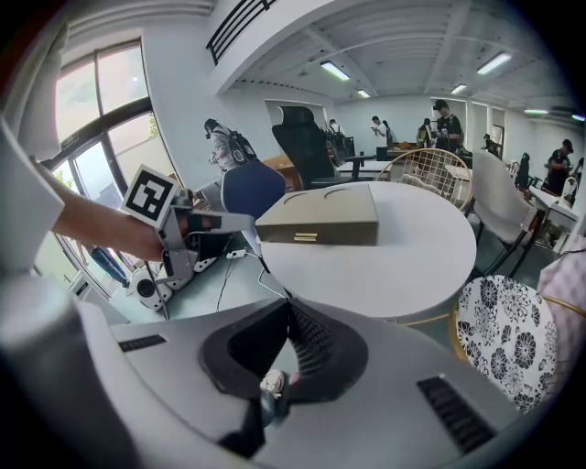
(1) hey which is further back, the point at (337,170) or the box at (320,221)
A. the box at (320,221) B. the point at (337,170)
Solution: B
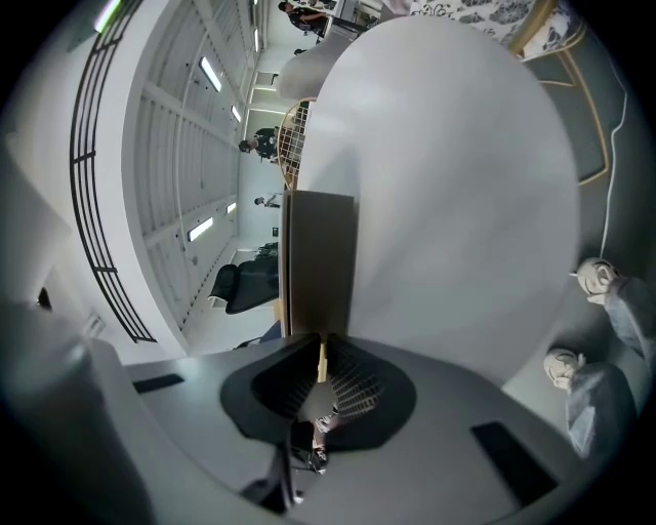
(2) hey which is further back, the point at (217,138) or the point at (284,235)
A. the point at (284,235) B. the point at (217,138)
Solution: B
